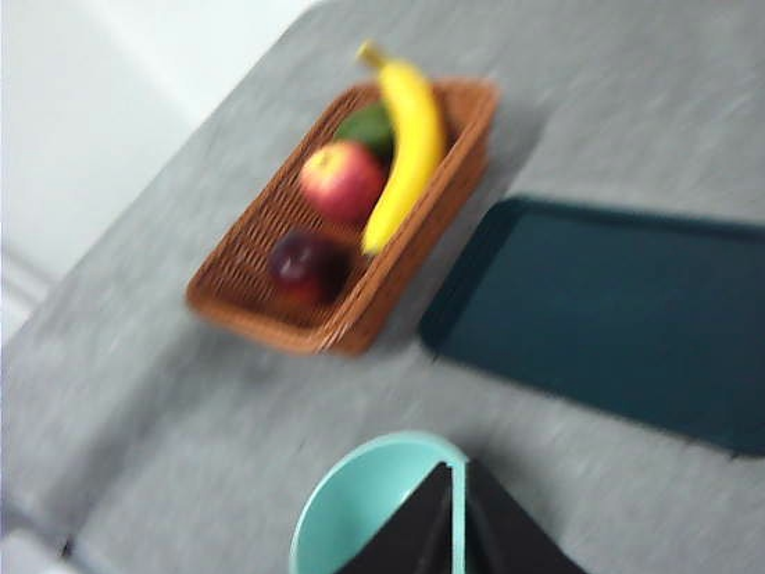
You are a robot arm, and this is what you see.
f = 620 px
Prompt: Is the fingertip distance to the dark tray at (647, 318) shorter than 0.7 meters? Answer in JSON.
Response: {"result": true}

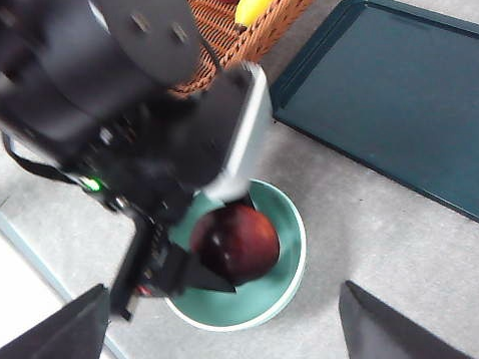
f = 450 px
Prompt: Is the fingertip distance to the plum at (237, 241) shorter than 0.1 meters? Answer in JSON.
Response: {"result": false}

